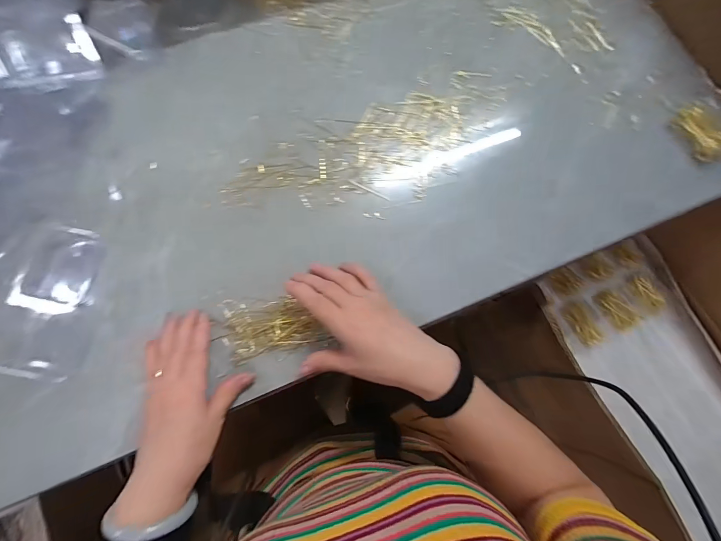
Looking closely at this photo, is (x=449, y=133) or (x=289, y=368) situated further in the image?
(x=449, y=133)

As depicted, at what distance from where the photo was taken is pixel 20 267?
364mm

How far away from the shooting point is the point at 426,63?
46.4cm

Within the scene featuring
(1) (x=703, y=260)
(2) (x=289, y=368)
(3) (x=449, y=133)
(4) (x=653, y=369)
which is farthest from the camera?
(1) (x=703, y=260)

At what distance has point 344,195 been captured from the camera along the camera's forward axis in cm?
40.5

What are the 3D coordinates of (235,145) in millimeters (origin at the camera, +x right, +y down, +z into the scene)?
(-155, -155, 419)

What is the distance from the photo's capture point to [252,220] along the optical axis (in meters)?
0.394

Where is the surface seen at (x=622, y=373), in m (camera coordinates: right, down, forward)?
(0.444, 0.175, 0.574)

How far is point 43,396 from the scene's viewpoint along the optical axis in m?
0.355

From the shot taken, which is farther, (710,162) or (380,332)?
(710,162)

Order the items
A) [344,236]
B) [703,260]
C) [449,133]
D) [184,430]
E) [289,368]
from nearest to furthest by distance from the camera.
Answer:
[184,430], [289,368], [344,236], [449,133], [703,260]

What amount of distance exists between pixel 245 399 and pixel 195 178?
0.261 meters

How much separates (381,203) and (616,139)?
1.088 ft

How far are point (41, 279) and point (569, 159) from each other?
64.4 centimetres

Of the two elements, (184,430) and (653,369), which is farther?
(653,369)

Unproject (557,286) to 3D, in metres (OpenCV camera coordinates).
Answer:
(0.347, 0.029, 0.595)

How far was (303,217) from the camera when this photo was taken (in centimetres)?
39.6

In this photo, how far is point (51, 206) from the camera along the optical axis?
1.252 ft

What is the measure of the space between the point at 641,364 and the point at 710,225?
12.22 inches

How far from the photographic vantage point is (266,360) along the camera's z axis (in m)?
0.357

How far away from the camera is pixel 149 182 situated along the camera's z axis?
1.326 feet

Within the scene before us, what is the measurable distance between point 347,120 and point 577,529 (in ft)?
1.531

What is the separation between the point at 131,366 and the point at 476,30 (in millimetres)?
618
